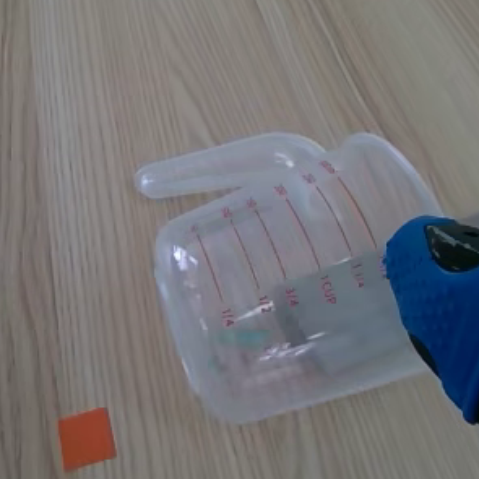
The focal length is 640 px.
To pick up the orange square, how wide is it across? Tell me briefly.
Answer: Edge to edge, the orange square spans 20mm.
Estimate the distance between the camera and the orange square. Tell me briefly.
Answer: The camera is separated from the orange square by 245mm.
